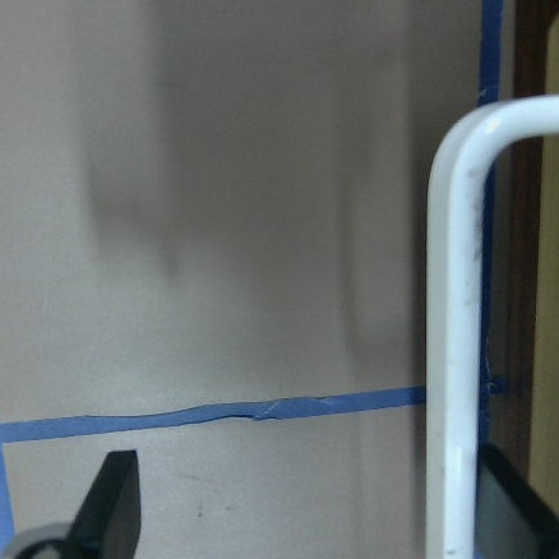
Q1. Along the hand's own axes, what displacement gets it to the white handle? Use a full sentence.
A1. My fingers reach the white handle once I move 5.2 cm right, 9.1 cm up and 1.1 cm forward.

